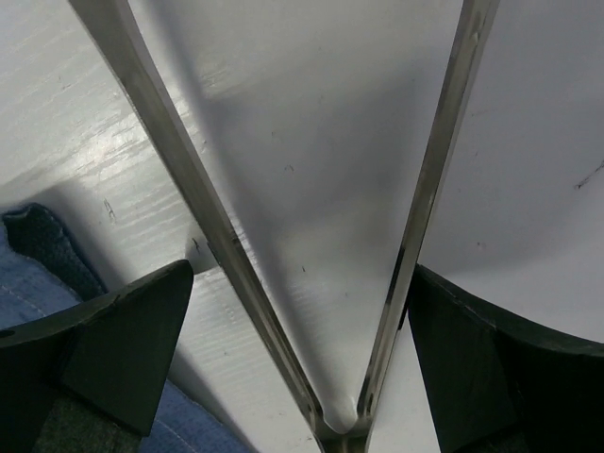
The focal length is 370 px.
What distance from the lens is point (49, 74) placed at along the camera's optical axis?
0.400 ft

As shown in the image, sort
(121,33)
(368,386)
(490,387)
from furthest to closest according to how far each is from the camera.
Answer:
(368,386)
(121,33)
(490,387)

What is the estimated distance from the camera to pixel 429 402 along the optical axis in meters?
0.121

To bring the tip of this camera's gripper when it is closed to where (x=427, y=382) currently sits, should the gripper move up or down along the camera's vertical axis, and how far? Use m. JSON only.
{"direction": "down", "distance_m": 0.035}

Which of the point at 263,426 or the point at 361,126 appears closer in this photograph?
the point at 361,126

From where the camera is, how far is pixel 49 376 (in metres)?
0.072

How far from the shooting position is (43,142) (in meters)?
0.132

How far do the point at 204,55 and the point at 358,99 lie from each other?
0.052m

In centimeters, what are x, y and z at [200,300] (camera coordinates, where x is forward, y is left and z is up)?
(15.9, 4.7, -3.3)

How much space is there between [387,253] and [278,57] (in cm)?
8.2

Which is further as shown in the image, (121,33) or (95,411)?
(121,33)

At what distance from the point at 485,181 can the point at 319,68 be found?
0.072 m

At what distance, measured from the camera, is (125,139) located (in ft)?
0.429

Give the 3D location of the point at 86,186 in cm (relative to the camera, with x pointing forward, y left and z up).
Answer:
(13.8, 8.4, 1.4)

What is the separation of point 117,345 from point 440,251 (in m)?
0.116

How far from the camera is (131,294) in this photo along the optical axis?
106 millimetres

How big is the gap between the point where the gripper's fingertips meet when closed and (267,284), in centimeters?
1.5

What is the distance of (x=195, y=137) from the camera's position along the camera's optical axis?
13.0cm

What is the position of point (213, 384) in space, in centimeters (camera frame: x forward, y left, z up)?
(18.0, 4.7, -7.8)

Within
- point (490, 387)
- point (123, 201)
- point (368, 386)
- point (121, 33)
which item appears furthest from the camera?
point (368, 386)

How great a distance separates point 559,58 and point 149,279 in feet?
0.493

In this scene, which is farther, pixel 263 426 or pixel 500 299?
pixel 263 426

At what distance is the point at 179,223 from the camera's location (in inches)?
5.68

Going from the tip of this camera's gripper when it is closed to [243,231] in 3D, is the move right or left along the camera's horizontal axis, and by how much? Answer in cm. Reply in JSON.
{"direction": "left", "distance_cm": 2.1}

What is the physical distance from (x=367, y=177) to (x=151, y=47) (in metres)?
0.084

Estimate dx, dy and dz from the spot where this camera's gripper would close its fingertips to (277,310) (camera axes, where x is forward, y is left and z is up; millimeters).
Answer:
(12, 8, -19)

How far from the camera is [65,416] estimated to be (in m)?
0.077
